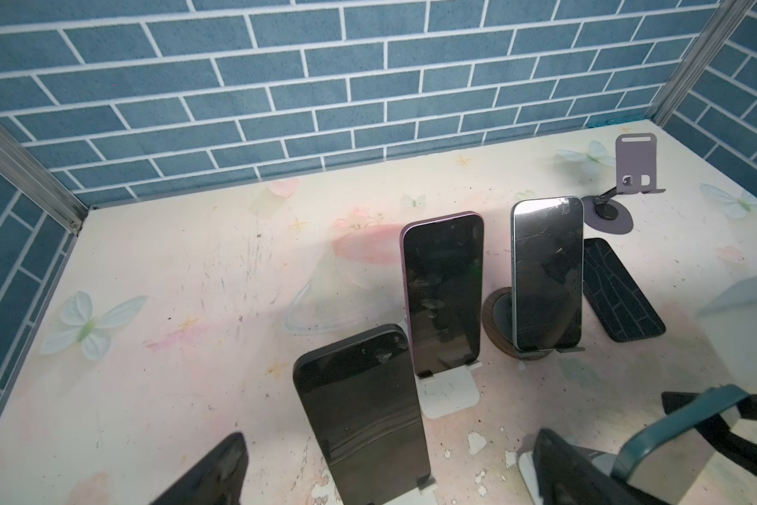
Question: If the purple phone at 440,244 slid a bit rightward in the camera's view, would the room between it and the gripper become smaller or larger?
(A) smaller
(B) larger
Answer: B

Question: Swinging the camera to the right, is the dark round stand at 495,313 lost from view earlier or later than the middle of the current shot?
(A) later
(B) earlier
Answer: A

